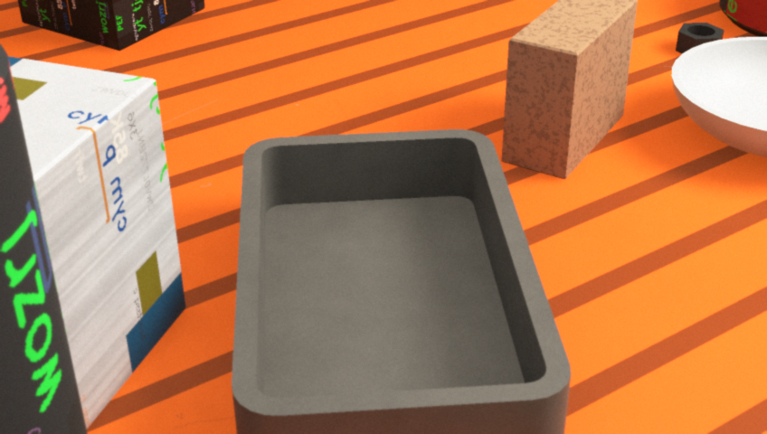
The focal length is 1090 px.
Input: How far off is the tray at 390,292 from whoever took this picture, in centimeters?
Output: 36
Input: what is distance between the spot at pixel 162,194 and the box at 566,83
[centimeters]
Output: 16
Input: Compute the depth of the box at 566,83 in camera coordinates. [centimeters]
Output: 40
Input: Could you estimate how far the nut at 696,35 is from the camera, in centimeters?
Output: 51
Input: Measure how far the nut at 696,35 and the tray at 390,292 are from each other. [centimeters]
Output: 24
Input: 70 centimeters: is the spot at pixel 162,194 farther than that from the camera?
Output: No
